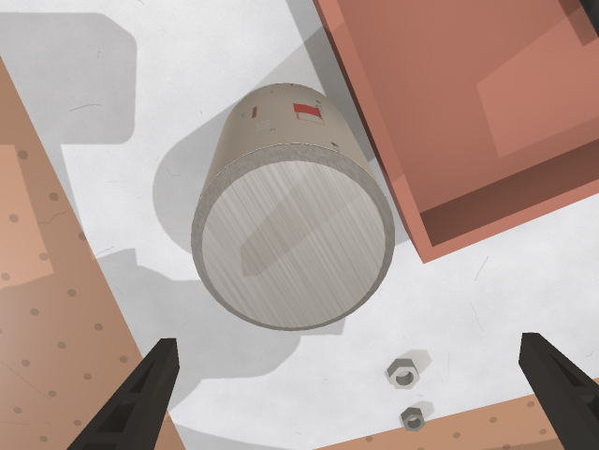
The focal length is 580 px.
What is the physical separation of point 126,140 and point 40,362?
0.147m

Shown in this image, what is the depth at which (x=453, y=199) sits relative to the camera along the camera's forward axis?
0.308m

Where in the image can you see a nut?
(404, 380)

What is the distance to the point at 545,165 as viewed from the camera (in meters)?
0.298

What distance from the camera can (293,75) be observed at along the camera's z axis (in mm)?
283

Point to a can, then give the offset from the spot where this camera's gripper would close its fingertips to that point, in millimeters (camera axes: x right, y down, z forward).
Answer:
[291,214], offset (-17, -40, 9)

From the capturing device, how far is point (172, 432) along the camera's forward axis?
364 millimetres

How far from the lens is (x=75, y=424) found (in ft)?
1.175

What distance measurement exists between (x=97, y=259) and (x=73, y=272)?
1.6 centimetres

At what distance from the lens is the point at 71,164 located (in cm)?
29.5

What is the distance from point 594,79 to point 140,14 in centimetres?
22.1

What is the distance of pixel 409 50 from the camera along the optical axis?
277 millimetres

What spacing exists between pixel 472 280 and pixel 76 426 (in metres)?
0.255

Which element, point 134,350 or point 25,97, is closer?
point 25,97

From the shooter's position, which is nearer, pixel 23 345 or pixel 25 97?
pixel 25 97

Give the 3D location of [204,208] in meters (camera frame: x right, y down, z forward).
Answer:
(-0.029, -0.005, 0.179)

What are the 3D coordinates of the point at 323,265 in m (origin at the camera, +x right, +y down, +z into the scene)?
(0.008, 0.013, 0.187)

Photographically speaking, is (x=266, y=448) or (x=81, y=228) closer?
(x=81, y=228)

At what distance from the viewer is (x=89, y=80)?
0.279 m
